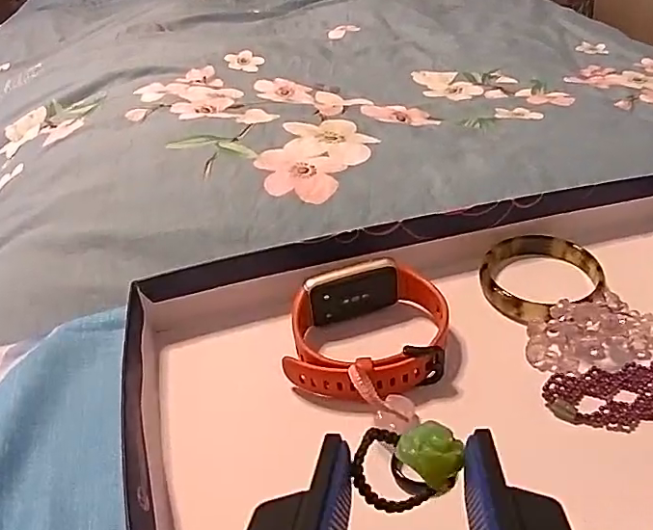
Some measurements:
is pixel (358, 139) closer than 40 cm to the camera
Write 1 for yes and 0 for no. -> 0
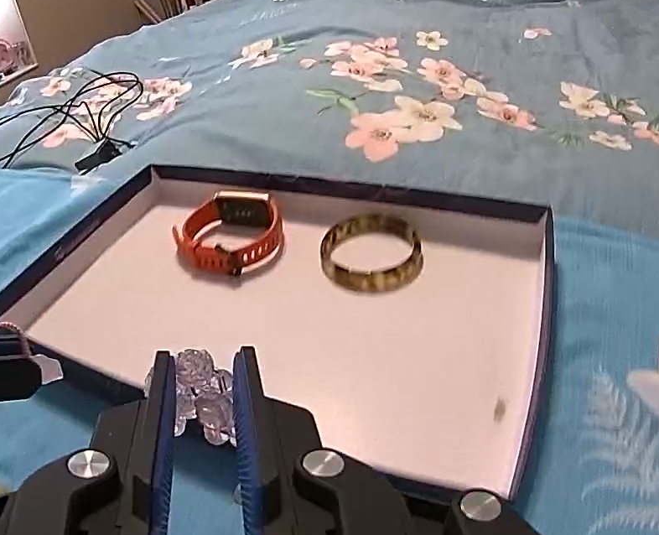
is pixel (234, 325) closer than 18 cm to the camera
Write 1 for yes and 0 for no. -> 0
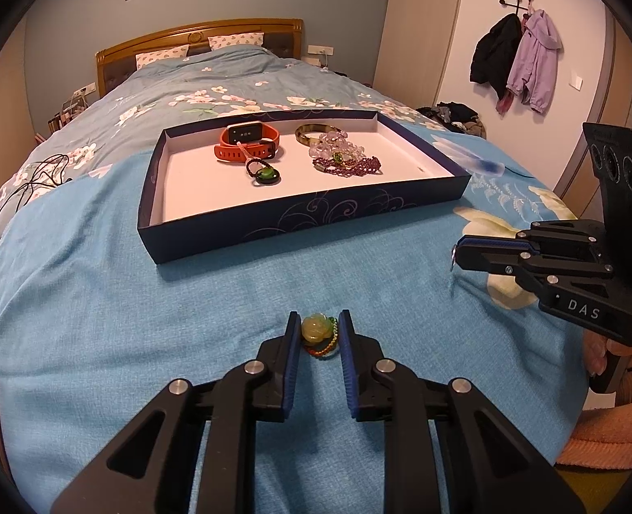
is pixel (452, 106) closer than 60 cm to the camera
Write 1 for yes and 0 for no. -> 0
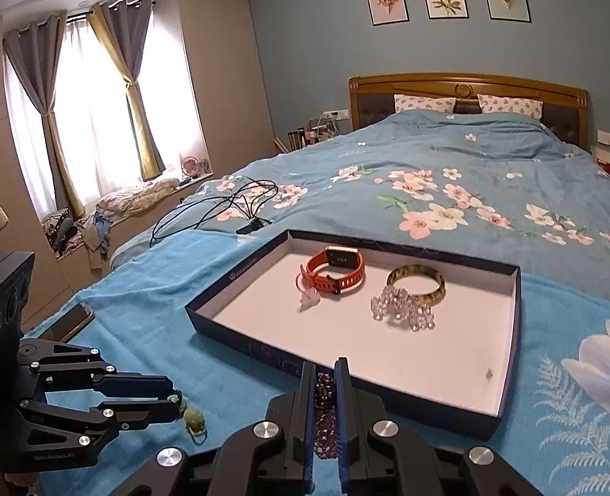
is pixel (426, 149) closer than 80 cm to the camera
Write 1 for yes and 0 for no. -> 0
